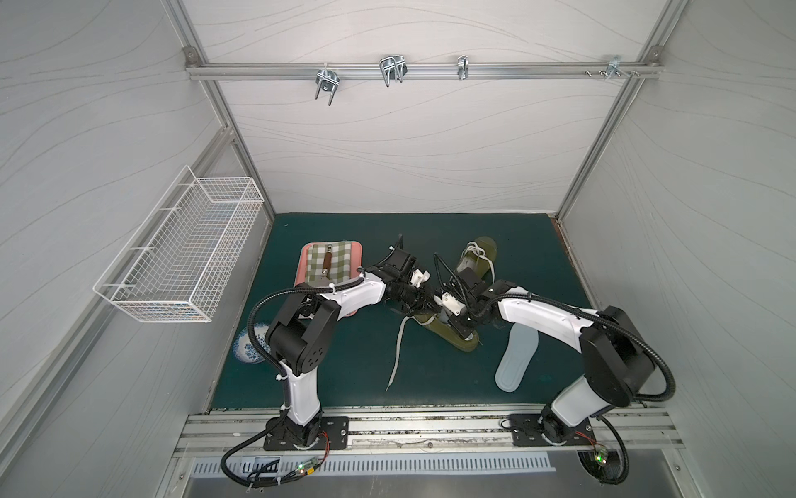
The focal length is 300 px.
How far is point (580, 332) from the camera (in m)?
0.48
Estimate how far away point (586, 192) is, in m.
1.12
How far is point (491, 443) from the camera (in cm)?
74.6
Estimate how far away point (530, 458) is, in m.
0.72
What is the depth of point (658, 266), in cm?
80.4
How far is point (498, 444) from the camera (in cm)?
74.6
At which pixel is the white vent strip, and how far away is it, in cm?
(452, 465), 71.3 cm
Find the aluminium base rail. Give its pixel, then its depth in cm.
(659, 430), 77.3 cm
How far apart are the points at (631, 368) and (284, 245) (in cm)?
106.8
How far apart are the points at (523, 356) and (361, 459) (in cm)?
50.2
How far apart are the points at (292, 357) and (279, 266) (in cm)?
64.2
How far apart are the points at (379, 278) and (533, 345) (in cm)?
52.6
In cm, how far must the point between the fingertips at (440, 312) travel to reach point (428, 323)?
4.7
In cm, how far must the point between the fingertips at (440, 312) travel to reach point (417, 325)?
8.2
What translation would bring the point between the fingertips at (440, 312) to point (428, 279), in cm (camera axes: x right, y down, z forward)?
-3.2, -9.3, 1.6
